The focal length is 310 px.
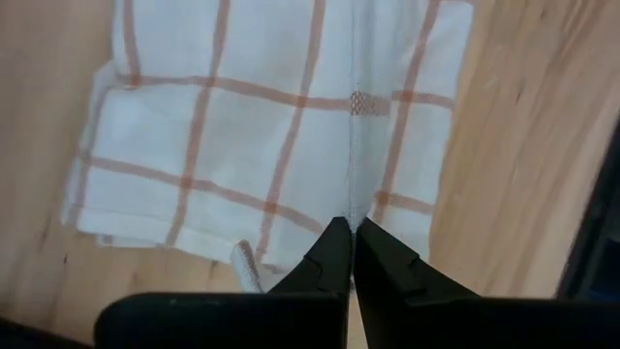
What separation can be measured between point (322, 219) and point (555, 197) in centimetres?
15.4

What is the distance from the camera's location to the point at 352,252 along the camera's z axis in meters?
0.079

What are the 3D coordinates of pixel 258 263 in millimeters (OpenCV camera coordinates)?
(-36, 56, 207)

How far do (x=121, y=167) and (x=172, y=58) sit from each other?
0.078 m

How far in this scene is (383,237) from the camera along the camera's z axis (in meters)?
0.086

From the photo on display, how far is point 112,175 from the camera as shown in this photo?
0.206 meters

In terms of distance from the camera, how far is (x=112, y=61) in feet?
0.665

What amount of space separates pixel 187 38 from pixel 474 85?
18.7 cm

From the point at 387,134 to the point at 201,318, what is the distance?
0.177 meters

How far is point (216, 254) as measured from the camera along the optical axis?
0.208 metres

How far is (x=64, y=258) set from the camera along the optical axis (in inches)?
8.27

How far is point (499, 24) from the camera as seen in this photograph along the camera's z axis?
200 mm

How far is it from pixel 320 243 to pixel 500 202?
17.4 centimetres

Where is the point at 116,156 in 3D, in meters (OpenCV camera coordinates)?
(-0.128, -0.014, 0.204)

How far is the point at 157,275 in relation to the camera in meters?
0.210

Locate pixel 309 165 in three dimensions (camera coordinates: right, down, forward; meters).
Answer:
(-0.002, -0.008, 0.201)

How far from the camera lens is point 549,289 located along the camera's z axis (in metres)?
0.206

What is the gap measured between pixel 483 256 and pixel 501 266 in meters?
0.013
